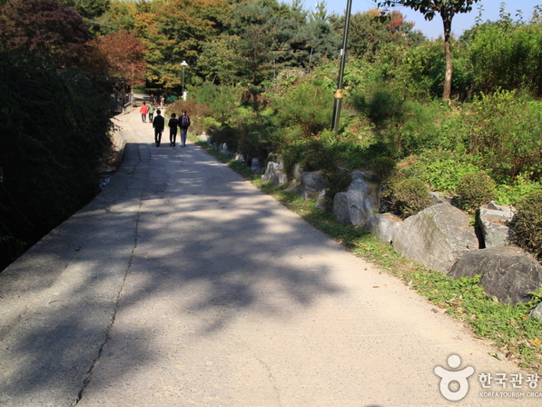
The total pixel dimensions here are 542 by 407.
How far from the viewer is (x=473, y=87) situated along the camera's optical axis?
12079 mm

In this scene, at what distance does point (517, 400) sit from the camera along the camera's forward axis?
311 centimetres

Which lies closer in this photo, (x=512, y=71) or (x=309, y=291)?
(x=309, y=291)

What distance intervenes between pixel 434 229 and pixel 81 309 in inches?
166

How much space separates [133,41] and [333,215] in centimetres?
4669

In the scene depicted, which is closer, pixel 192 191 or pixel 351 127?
pixel 192 191

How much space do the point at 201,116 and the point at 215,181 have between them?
19.4 metres

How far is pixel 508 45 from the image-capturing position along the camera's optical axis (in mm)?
10225

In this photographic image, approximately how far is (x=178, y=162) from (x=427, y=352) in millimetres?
13765

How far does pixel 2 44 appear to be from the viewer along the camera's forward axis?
736cm

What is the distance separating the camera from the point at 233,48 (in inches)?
1402

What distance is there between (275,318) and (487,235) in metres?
2.76

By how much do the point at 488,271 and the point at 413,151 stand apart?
5170mm

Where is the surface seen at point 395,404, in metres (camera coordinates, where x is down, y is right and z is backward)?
(1.39, 0.86, -3.01)

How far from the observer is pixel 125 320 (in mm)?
4018

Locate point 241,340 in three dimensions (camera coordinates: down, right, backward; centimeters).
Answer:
(119, -25, -378)

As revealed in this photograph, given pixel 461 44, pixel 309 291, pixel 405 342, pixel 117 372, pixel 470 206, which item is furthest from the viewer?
pixel 461 44

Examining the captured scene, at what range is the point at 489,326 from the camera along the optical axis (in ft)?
13.2

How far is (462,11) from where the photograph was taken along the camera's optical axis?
11.9 metres

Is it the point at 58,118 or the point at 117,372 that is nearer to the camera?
the point at 117,372

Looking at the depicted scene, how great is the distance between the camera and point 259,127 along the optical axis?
57.7 ft

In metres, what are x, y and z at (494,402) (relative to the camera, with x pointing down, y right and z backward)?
(1.41, 1.58, -3.09)

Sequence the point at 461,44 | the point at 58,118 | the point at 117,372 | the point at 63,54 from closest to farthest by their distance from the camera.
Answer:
the point at 117,372 < the point at 58,118 < the point at 63,54 < the point at 461,44
